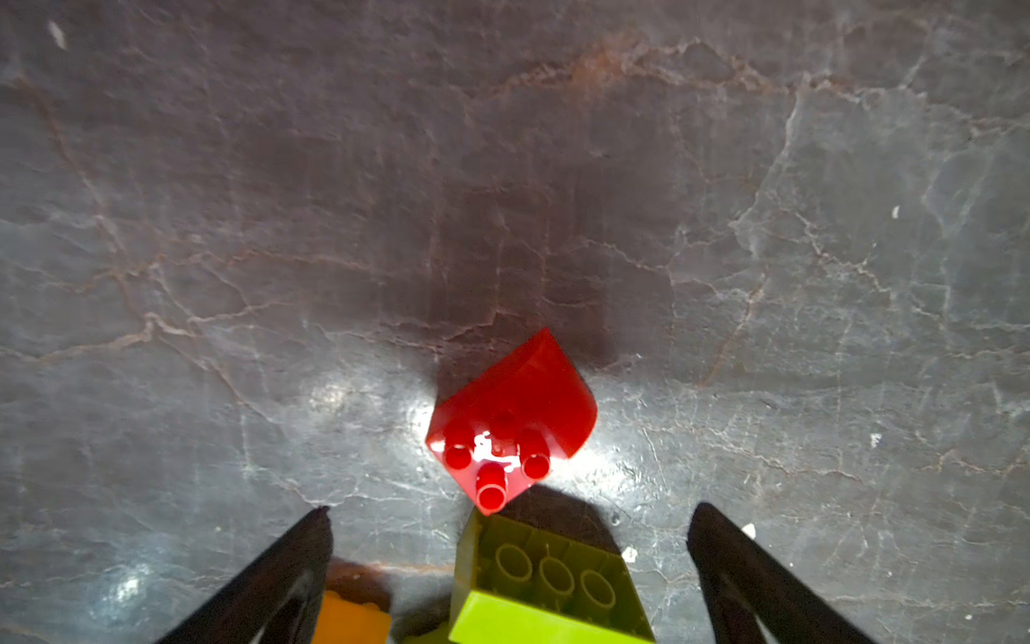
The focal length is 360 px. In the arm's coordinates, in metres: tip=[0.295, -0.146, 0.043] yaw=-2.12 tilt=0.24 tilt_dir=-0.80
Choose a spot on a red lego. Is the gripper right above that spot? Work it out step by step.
Red lego: pixel (513, 412)
Spot straight below the gripper: (505, 491)
Error right in the picture ≈ 0.003 m
Error up in the picture ≈ 0.023 m
Picture right, in the arm's axes = (cos(yaw), sin(yaw)) = (cos(-2.12), sin(-2.12)) = (-0.522, -0.853)
Picture up, in the arm's axes = (-sin(yaw), cos(yaw)) = (0.853, -0.522)
Move = error right × picture right + error up × picture up = 0.003 × (-0.522, -0.853) + 0.023 × (0.853, -0.522) = (0.018, -0.015) m
New position = tip + move = (0.295, -0.146) + (0.018, -0.015) = (0.313, -0.161) m
Distance to move = √(0.018² + (-0.015)²) = 0.023 m
Lined up (within 0.02 m)? 0.023 ≥ 0.02, so no
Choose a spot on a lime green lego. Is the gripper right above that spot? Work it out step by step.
Lime green lego: pixel (551, 580)
Spot straight below the gripper: (505, 491)
Error right in the picture ≈ 0.017 m
Error up in the picture ≈ -0.043 m
Picture right, in the arm's axes = (cos(yaw), sin(yaw)) = (cos(-2.12), sin(-2.12)) = (-0.522, -0.853)
Picture up, in the arm's axes = (-sin(yaw), cos(yaw)) = (0.853, -0.522)
Move = error right × picture right + error up × picture up = 0.017 × (-0.522, -0.853) + (-0.043) × (0.853, -0.522) = (-0.046, 0.008) m
New position = tip + move = (0.295, -0.146) + (-0.046, 0.008) = (0.249, -0.138) m
Distance to move = √((-0.046)² + 0.008²) = 0.047 m
Lined up (within 0.02 m)? 0.047 ≥ 0.02, so no
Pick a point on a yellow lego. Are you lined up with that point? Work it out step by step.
Yellow lego: pixel (352, 619)
Spot straight below the gripper: (505, 491)
Error right in the picture ≈ -0.055 m
Error up in the picture ≈ -0.058 m
Picture right, in the arm's axes = (cos(yaw), sin(yaw)) = (cos(-2.12), sin(-2.12)) = (-0.522, -0.853)
Picture up, in the arm's axes = (-sin(yaw), cos(yaw)) = (0.853, -0.522)
Move = error right × picture right + error up × picture up = -0.055 × (-0.522, -0.853) + (-0.058) × (0.853, -0.522) = (-0.021, 0.077) m
New position = tip + move = (0.295, -0.146) + (-0.021, 0.077) = (0.274, -0.069) m
Distance to move = √((-0.021)² + 0.077²) = 0.080 m
Lined up (within 0.02 m)? 0.080 ≥ 0.02, so no
